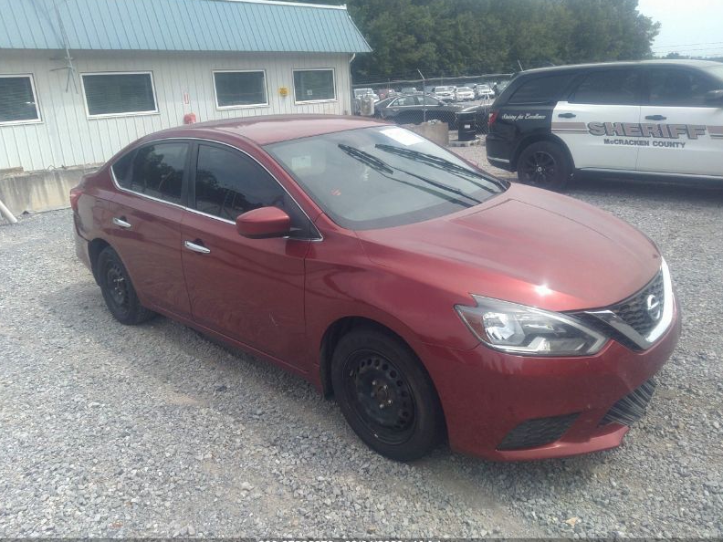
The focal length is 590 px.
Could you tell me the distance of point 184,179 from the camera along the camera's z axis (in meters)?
4.05

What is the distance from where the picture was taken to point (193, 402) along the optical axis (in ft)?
12.4

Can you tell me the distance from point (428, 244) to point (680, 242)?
4628mm

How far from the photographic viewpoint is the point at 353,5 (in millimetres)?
57270

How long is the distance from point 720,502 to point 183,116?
42.8 ft

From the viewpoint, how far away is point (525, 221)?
3.28m

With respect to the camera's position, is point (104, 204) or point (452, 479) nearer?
point (452, 479)

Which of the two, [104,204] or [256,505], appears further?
[104,204]

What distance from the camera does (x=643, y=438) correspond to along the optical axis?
3090 millimetres

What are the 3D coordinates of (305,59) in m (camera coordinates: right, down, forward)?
(-1.50, -5.64, 15.63)

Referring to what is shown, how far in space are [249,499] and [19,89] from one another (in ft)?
36.2

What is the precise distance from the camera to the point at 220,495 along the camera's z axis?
9.49 feet

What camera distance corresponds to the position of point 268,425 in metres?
3.46

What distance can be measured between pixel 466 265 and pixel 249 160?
1.60 metres

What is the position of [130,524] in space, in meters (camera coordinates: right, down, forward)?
(-1.07, 1.18, 2.74)

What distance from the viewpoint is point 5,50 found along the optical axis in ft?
34.8

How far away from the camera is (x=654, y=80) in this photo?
775 cm

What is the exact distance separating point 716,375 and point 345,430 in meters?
2.30

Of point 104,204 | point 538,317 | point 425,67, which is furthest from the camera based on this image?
point 425,67

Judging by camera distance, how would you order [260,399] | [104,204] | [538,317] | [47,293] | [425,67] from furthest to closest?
[425,67], [47,293], [104,204], [260,399], [538,317]

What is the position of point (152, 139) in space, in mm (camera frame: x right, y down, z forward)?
(-1599, -1011, 4495)

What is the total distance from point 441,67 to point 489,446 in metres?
62.8

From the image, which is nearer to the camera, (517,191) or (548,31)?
(517,191)
